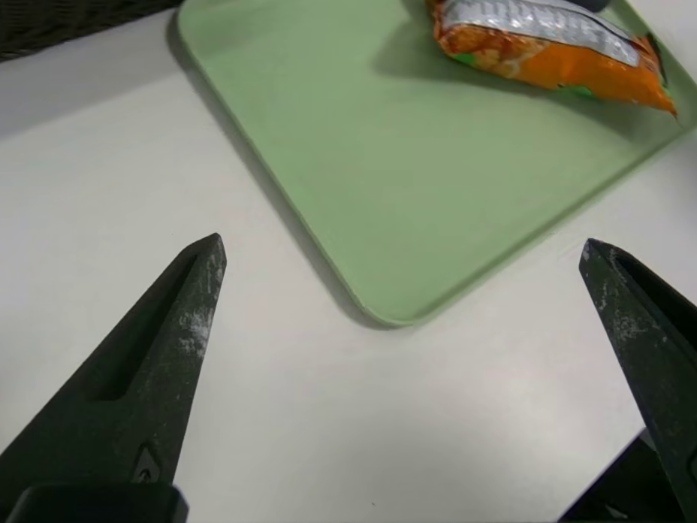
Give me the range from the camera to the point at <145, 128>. Approximately 31 centimeters.
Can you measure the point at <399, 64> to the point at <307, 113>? Around 9 centimeters.
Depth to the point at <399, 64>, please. That's 36 centimeters.
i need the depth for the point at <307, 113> The camera is 33 centimeters from the point at <307, 113>.
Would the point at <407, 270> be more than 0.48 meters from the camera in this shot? no
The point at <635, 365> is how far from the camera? Estimated at 10 centimeters.
